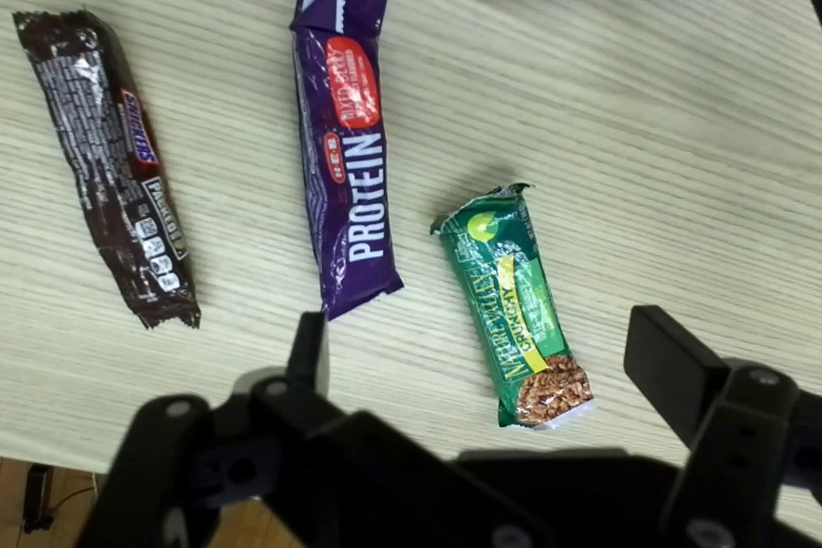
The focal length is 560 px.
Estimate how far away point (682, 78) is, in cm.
27.7
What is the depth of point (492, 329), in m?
0.276
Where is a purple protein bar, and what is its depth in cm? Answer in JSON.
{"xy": [336, 25], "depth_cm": 22.1}
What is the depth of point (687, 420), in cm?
12.8
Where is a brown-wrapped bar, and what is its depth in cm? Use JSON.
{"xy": [72, 46], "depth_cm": 21.3}
